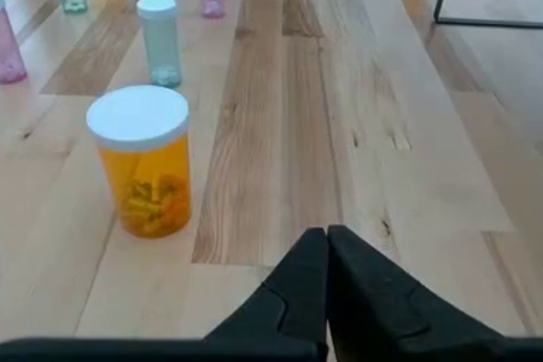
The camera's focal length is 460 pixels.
how to center the jaws on the small orange bottle at (140, 115)? left or right, up or down, how much
(in inches) Answer in JSON. Count right and up as positive.
Answer: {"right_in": -3.0, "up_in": 0.2}
Along the approach direction, how far must the gripper still advance to reach the small orange bottle at (140, 115), in inches? Answer in JSON.
Answer: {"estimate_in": 4.1}
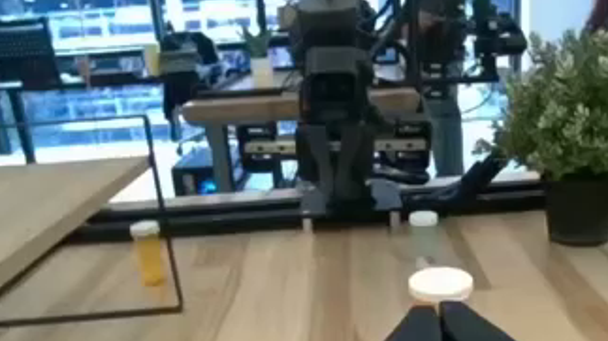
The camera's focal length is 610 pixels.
Along the approach direction, how far must the gripper still advance to reach the white cap at (439, 285), in inches? Answer in JSON.
Answer: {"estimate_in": 11.4}
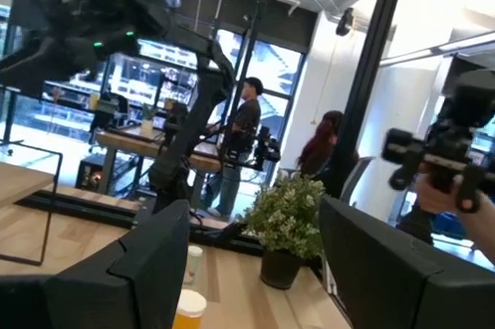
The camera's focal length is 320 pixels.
Along the approach direction, how far must the gripper still advance to reach the white cap at (191, 307), in inches? Answer in JSON.
Answer: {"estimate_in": 7.9}
